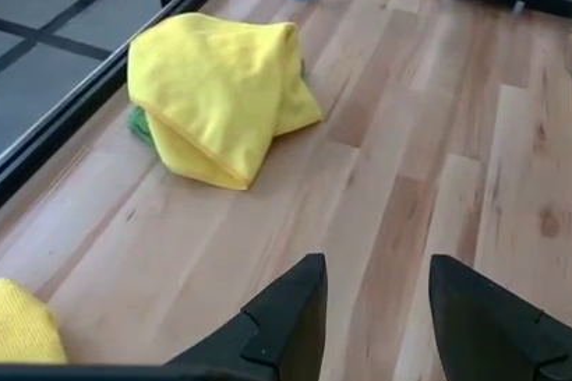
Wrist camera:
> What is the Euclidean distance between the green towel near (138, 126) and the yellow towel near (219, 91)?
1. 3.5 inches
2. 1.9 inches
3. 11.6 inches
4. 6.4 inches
1
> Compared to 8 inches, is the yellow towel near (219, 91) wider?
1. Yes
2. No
2
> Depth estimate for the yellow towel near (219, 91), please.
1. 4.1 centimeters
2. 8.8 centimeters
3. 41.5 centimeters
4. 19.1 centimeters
3
